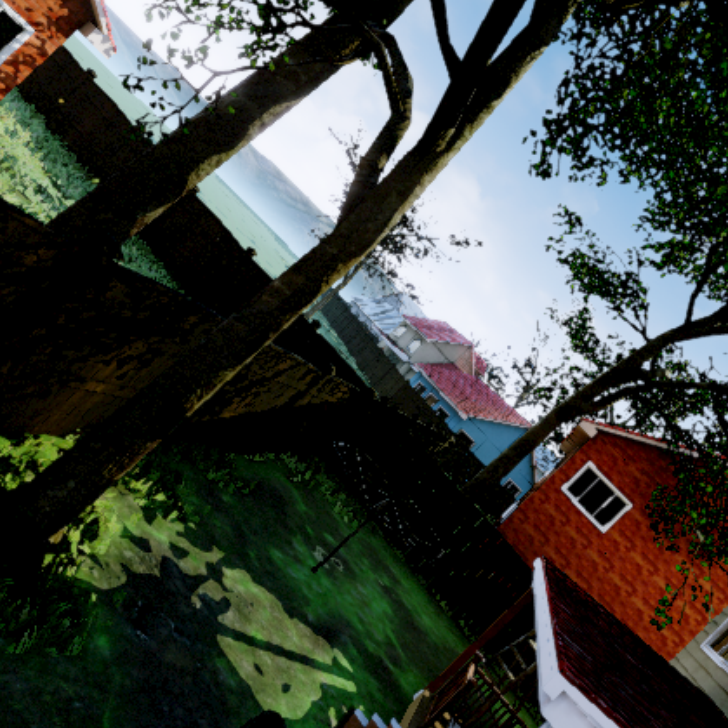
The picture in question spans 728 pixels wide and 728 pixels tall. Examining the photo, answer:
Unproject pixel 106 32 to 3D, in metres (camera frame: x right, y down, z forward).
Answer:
(-5.25, -6.95, 12.49)

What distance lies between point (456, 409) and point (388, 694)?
33326mm

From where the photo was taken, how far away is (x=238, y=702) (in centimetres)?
615

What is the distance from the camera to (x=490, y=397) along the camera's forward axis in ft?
152

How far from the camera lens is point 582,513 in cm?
1821

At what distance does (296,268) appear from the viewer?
5349 mm

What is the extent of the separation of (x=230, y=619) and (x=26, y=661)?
8.90 ft

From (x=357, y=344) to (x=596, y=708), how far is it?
46855 mm

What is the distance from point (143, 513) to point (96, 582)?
158cm

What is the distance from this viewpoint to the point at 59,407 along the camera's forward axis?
23.3 ft

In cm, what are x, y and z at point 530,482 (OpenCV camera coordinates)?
(1413, 985, 4485)

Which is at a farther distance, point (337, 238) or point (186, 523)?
point (186, 523)

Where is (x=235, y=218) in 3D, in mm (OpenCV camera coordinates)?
(-14918, -17661, 70000)

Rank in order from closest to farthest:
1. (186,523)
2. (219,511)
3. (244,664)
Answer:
(244,664)
(186,523)
(219,511)

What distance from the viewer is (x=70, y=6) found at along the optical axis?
1204 centimetres

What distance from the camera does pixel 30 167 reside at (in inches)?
607

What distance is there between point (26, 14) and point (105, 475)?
35.5 ft

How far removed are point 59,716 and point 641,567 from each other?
1764cm

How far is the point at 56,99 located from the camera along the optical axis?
849 inches

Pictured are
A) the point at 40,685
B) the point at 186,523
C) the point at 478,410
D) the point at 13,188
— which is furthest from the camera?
the point at 478,410

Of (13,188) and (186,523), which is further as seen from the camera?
(13,188)

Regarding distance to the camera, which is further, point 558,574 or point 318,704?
point 558,574

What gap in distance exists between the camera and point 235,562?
8312 millimetres
